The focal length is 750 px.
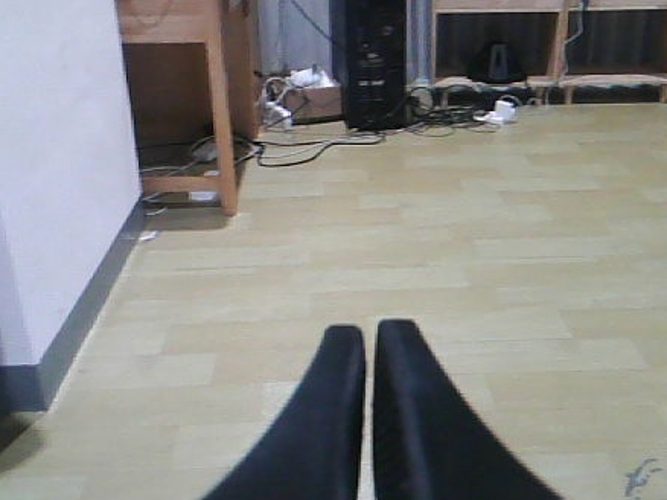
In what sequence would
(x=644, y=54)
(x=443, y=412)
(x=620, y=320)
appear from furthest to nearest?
(x=644, y=54) → (x=620, y=320) → (x=443, y=412)

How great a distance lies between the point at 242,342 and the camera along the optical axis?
1.79m

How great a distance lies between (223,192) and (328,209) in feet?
1.12

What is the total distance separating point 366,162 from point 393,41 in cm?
55.4

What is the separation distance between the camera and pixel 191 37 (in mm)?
2194

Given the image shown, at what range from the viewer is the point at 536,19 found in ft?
11.75

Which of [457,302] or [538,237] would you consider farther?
[538,237]

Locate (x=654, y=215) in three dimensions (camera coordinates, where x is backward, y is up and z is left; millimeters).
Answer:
(-2363, 108, -1018)

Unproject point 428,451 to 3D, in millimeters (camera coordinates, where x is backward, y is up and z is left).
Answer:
(-82, -21, -10)

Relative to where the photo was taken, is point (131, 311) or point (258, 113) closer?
point (131, 311)

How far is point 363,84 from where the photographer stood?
3.09m

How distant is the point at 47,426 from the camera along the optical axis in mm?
1553

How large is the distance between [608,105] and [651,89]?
1.000ft

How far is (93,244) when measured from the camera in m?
1.89

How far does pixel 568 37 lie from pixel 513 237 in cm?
159.0

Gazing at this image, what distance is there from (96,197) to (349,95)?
4.792 ft

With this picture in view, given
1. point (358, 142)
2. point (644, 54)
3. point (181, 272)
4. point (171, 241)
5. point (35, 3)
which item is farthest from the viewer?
point (644, 54)

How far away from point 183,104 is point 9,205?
1706 mm

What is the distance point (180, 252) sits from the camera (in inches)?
87.35

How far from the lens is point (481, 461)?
81 millimetres

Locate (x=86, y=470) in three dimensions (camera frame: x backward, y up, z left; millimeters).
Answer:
(-1443, -396, 447)

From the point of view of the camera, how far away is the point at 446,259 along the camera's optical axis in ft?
7.01

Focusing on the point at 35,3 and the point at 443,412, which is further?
the point at 35,3
